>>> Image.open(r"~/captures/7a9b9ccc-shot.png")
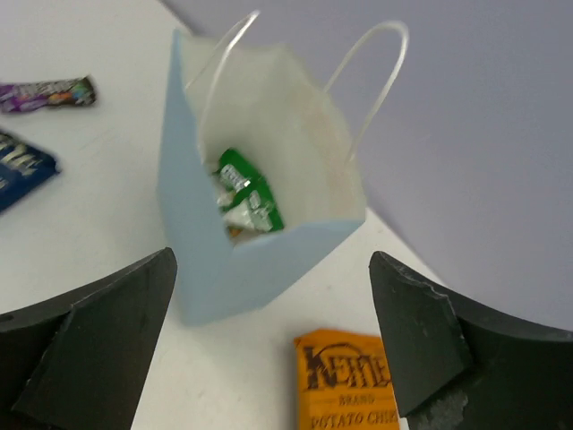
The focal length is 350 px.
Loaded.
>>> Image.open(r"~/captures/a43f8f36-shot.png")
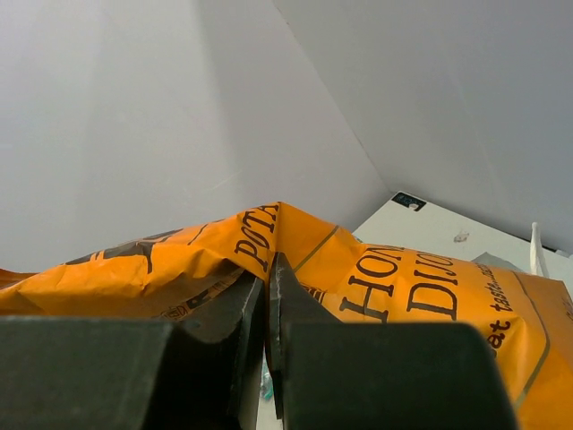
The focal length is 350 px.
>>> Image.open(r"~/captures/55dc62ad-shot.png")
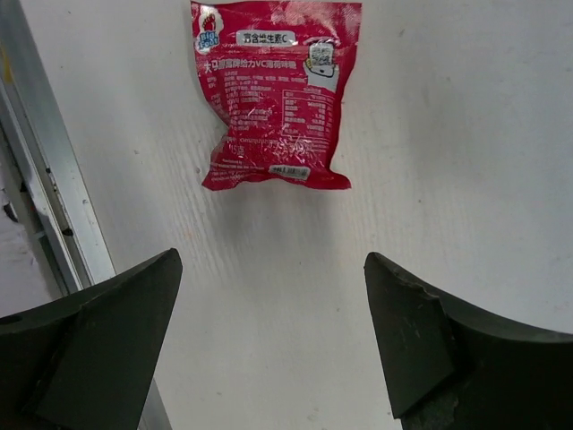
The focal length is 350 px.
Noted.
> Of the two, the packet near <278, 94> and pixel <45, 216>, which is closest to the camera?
Looks like the packet near <278, 94>.
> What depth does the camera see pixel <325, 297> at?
22.6 cm from the camera.
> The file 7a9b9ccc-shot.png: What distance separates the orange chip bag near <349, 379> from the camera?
It's 43.4 cm away.
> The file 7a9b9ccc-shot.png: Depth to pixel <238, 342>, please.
The depth is 45.8 cm.
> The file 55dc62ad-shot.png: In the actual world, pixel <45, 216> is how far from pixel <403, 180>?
The distance is about 22.2 cm.
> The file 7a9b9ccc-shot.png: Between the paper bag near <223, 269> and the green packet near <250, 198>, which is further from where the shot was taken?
The green packet is the more distant one.
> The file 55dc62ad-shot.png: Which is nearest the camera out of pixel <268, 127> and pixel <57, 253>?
Pixel <268, 127> is nearer.
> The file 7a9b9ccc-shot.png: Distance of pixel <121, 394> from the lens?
Around 10.3 cm.
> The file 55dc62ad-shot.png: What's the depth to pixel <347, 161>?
It's roughly 20.7 cm from the lens.
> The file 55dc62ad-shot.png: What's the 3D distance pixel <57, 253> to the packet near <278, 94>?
About 17.2 cm.
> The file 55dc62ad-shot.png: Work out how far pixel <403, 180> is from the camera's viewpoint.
About 21.0 cm from the camera.
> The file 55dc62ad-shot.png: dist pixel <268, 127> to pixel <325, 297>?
I'd say 11.2 cm.
